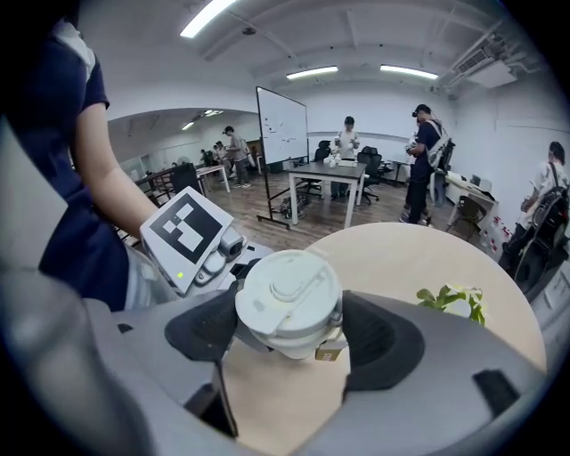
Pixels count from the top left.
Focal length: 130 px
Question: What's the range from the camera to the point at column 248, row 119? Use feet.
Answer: 11.7 feet

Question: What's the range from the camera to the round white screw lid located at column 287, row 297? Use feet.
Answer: 0.3 feet

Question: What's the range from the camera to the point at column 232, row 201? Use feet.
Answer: 9.1 feet

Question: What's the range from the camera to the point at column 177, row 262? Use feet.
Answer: 0.3 feet

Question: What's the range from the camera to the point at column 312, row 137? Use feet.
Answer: 11.8 feet

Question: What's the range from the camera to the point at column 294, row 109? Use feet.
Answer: 5.2 feet

